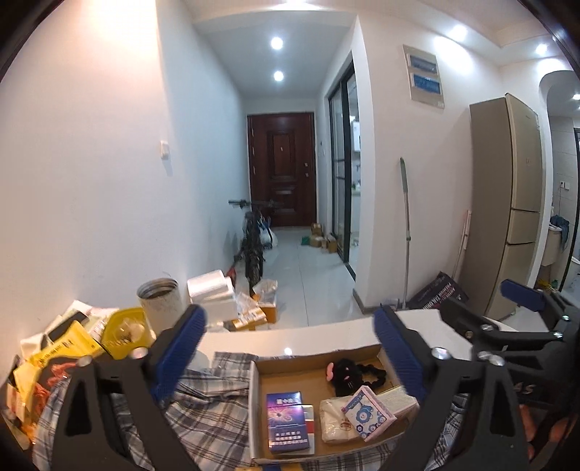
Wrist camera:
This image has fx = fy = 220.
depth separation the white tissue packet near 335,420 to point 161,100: 66 cm
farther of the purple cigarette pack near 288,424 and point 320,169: point 320,169
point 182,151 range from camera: 125 cm
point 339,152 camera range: 257 cm
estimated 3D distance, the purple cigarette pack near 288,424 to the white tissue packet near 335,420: 7 cm
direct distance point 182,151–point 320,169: 270 cm
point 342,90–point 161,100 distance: 195 cm
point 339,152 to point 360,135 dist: 115 cm
